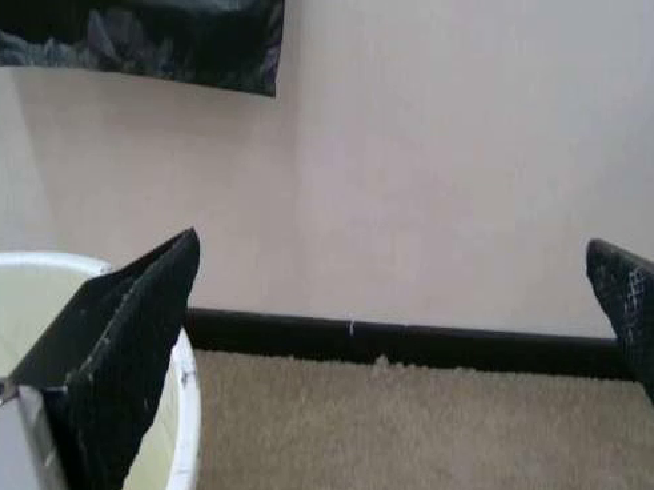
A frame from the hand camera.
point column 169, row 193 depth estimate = 54.1 cm
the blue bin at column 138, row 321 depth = Can't see any blue bin
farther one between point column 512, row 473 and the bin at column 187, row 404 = Point column 512, row 473
